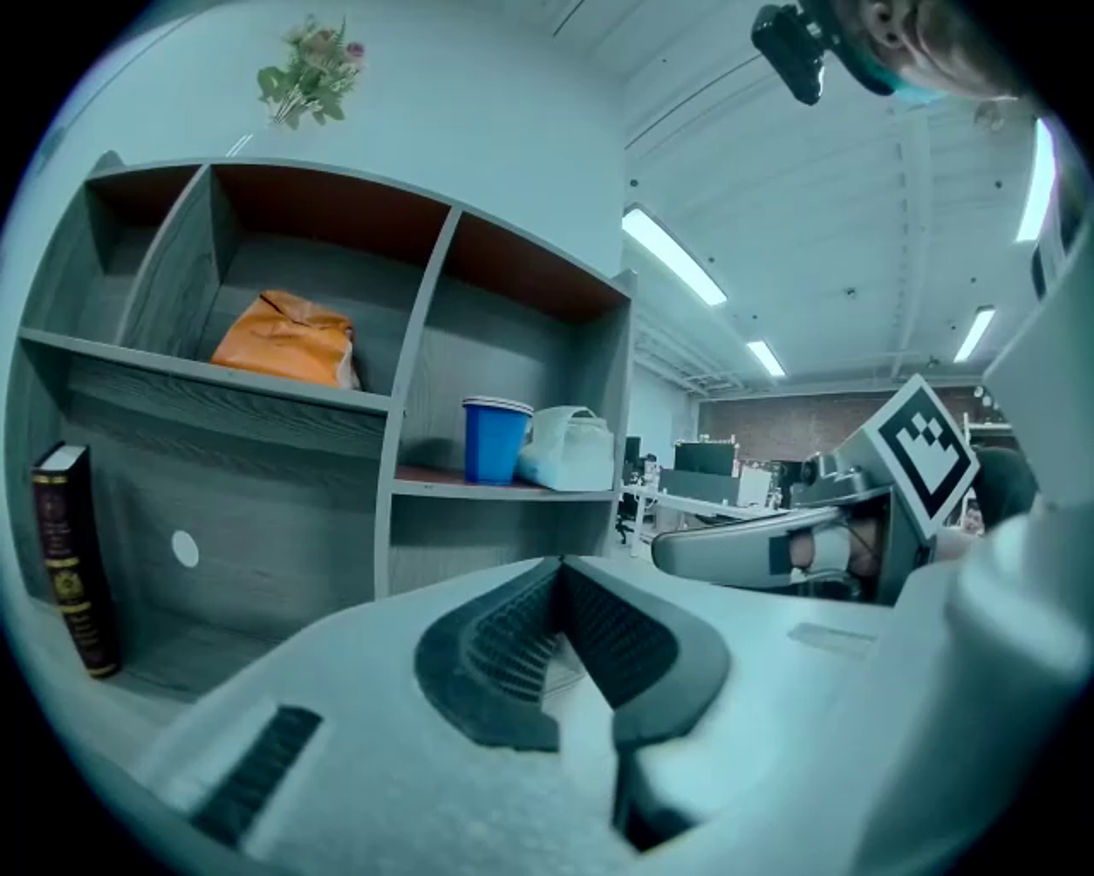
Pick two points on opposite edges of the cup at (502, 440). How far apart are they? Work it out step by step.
Actual size ≈ 6.0 cm
Edges: (465, 440), (523, 440)
Apparent size = 523 - 465 = 58 px
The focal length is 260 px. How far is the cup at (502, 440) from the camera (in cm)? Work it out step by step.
Depth = focal length * actual size / apparent size = 260 * 6.0 / 58 = 26.9 cm
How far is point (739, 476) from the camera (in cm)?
191.7
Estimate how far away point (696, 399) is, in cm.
499.1
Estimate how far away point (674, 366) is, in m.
4.10
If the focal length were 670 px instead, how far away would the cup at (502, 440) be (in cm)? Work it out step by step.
Depth = focal length * actual size / apparent size = 670 * 6.0 / 58 = 69.3 cm
